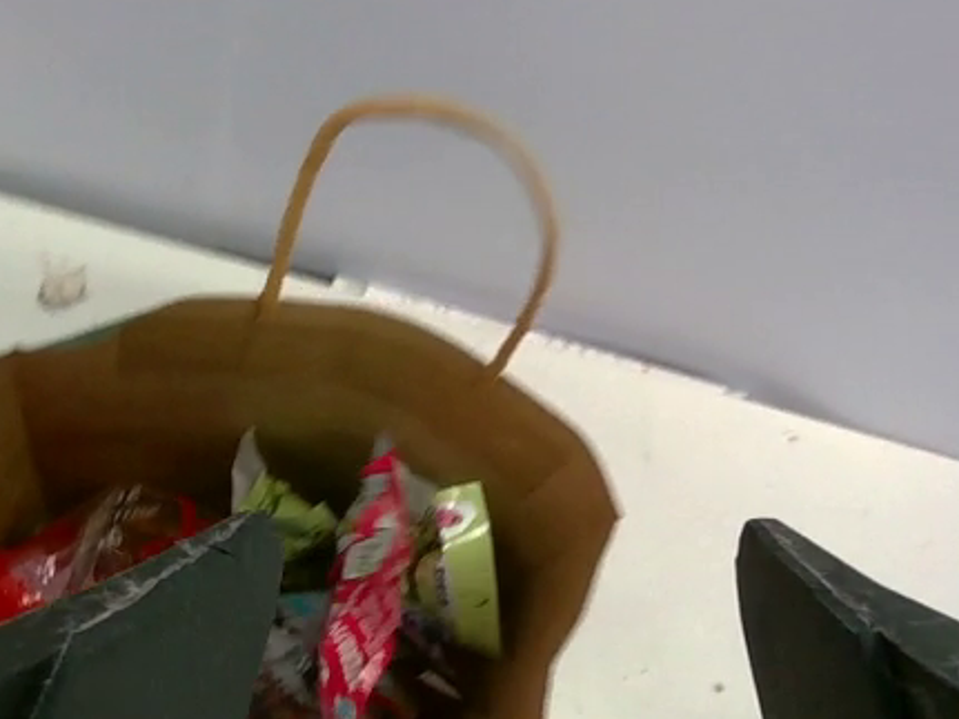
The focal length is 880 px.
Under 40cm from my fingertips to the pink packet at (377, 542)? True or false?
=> True.
